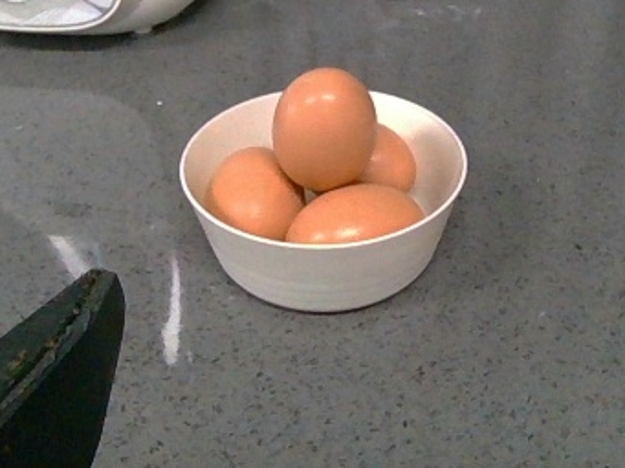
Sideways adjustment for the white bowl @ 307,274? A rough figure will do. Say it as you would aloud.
Left: two centimetres
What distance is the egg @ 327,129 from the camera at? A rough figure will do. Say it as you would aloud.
Twenty-eight centimetres
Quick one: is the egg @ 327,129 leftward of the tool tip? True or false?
True
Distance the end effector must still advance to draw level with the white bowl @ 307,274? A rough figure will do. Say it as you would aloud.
Thirteen centimetres
